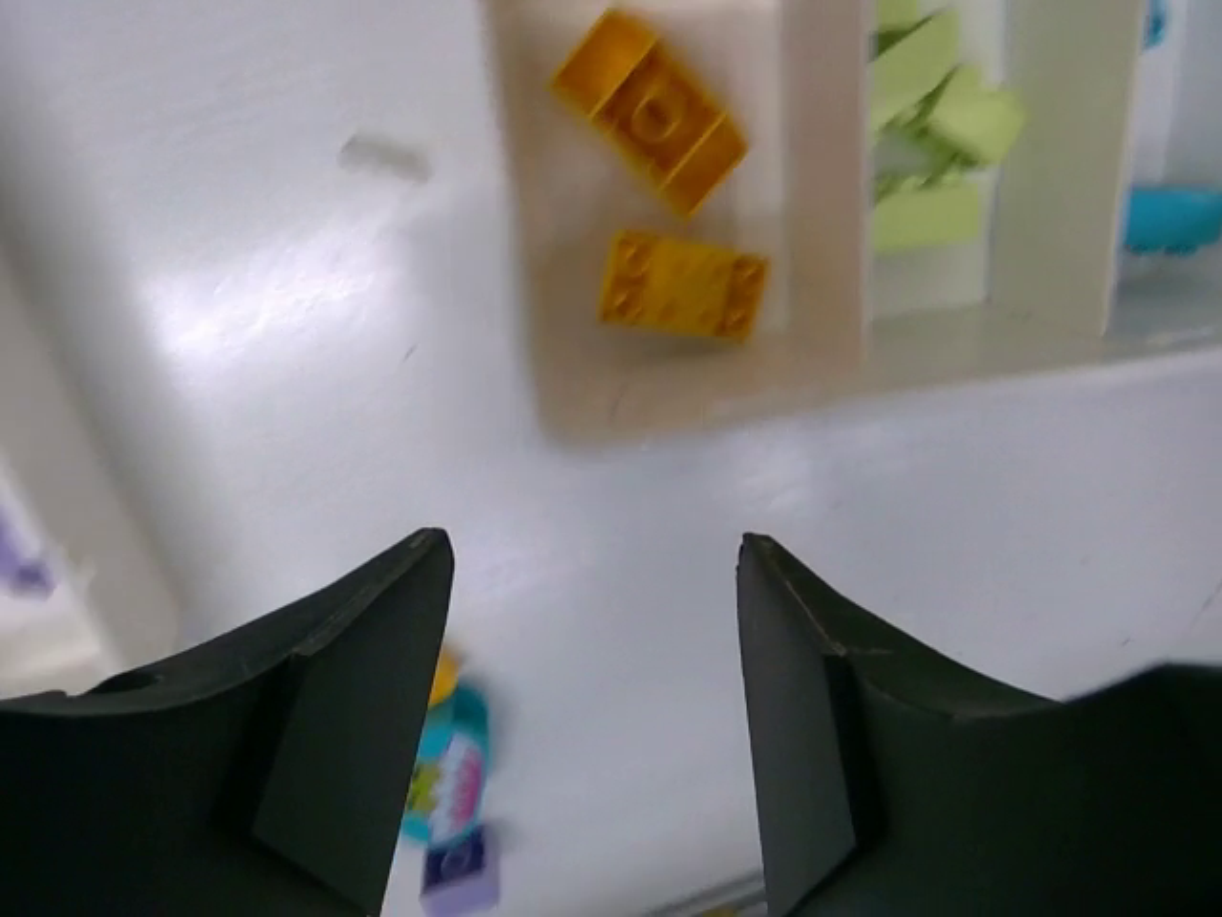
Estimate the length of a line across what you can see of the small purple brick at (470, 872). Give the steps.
Actual span ≈ 3.5 cm
Endpoints: (424, 872), (497, 872)
Span in the image = 497 − 424 = 73 px
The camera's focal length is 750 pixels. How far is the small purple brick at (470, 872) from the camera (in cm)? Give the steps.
Distance from the camera = focal length × actual span ÷ span in the image = 750 × 3.5 ÷ 73 = 36.0 cm
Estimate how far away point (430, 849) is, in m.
0.35
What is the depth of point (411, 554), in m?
0.13
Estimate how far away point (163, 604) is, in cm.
28.1
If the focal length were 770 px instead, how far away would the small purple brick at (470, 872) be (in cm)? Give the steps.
Distance from the camera = focal length × actual span ÷ span in the image = 770 × 3.5 ÷ 73 = 36.9 cm
